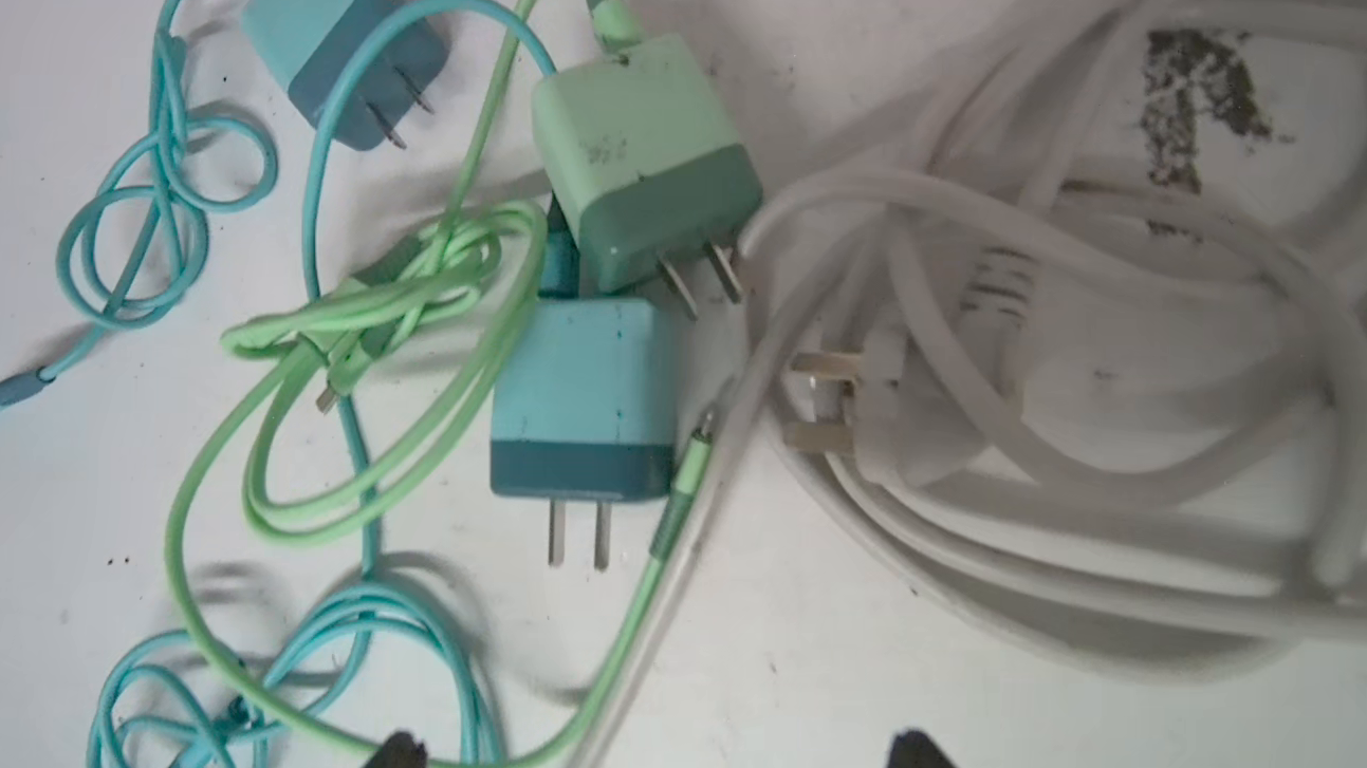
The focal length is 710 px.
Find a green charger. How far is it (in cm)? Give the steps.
Pixel: (636, 139)
Edges: (544, 164), (719, 97)
Size in the image = sqrt((719 - 544)**2 + (164 - 97)**2) = 187 px
True size ~ 4.2 cm
Depth = focal length * true size / size in the image = 710 * 4.2 / 187 = 15.9 cm
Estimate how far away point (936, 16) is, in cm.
17.1
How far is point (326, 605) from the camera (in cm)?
20.9
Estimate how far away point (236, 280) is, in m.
0.24
